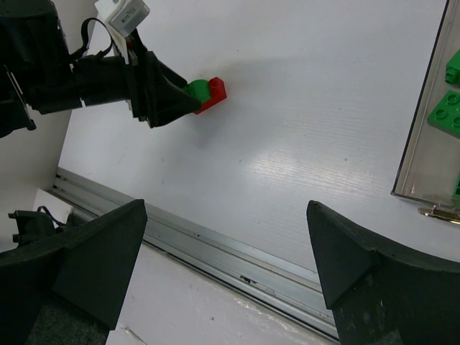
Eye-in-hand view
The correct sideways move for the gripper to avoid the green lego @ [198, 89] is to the right.
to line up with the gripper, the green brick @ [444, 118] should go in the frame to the left.
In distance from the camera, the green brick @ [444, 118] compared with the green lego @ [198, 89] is closer.
